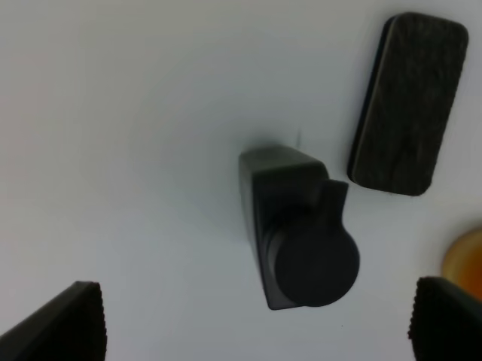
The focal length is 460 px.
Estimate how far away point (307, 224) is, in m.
0.173
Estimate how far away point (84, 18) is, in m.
0.286
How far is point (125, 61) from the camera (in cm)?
29.2
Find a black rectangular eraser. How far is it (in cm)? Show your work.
Location: (422, 48)
Edge pixels: (385, 190), (431, 16)
Span in pixels = sqrt((431 - 385)**2 + (190 - 16)**2) = 180 px
Physical span ~ 11.1 cm
Distance from the camera = focal length * physical span / span in pixels = 460 * 11.1 / 180 = 28.4 cm
